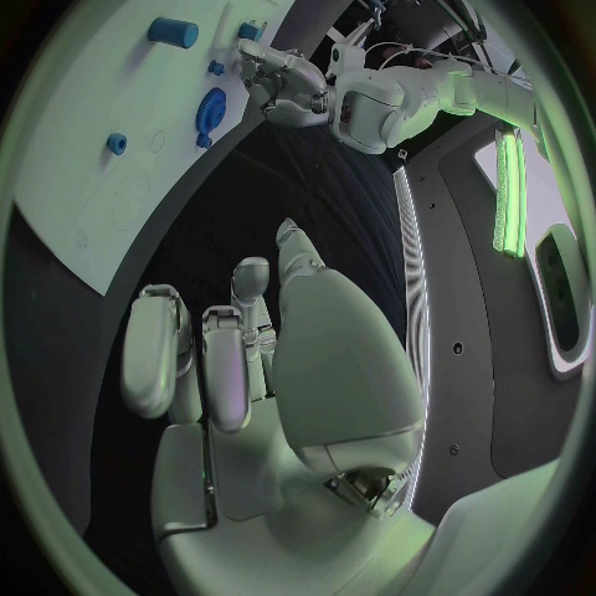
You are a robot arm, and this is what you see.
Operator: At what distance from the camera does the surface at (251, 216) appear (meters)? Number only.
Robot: 0.578
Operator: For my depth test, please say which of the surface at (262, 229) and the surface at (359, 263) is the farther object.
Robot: surface at (359, 263)
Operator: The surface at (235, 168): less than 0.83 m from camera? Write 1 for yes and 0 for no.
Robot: 1
